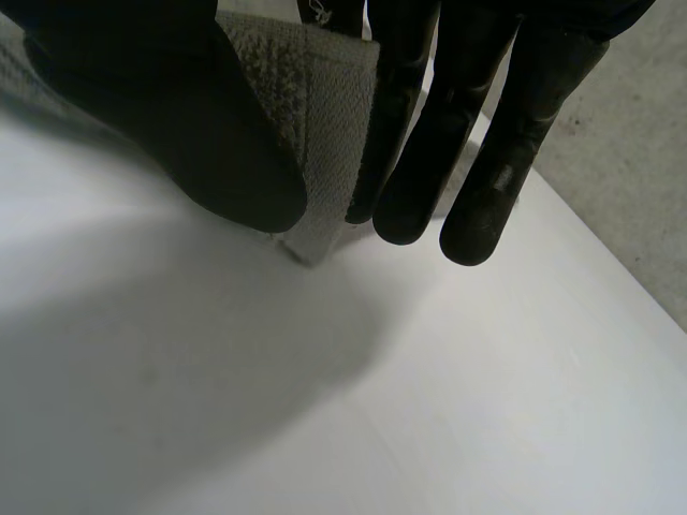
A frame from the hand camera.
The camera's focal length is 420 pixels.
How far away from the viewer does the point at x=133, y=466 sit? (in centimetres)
9.8 centimetres
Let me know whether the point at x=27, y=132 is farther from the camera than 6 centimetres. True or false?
true
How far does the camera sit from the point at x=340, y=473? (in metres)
0.126 metres
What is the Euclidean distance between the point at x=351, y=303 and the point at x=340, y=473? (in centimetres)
6.8 centimetres
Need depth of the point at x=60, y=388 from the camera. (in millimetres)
98 millimetres
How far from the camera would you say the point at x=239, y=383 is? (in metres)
0.125 metres
